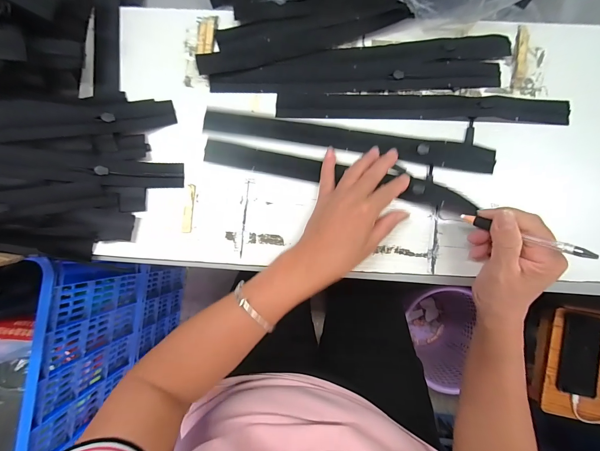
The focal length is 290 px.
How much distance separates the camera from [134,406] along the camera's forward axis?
0.262 metres

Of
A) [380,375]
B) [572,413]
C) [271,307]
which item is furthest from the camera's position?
[572,413]

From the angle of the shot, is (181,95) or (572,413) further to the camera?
(572,413)

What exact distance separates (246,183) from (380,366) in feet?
1.142

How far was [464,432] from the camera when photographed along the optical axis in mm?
341

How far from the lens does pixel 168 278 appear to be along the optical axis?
38.15 inches

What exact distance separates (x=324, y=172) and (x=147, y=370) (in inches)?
10.98

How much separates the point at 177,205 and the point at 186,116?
0.112m

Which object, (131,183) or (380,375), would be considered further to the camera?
(380,375)

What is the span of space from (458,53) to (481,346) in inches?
13.55

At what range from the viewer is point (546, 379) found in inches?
25.05

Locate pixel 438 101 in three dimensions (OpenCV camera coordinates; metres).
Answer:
(0.169, -0.152, 0.362)

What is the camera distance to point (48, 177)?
1.047 feet

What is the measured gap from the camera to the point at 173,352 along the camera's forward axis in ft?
0.983

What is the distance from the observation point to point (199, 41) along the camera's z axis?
0.366 metres

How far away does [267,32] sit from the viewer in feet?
1.216

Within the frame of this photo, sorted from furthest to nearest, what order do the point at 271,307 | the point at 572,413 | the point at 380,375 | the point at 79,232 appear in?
1. the point at 572,413
2. the point at 380,375
3. the point at 79,232
4. the point at 271,307

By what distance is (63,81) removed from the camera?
1.124ft

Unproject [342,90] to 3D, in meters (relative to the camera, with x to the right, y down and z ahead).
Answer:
(0.052, -0.166, 0.362)

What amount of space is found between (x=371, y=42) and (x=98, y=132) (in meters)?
0.343

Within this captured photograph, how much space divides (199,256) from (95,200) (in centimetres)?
13.6

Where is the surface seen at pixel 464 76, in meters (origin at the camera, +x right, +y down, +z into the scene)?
(0.201, -0.182, 0.360)

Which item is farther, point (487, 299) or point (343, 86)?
point (343, 86)
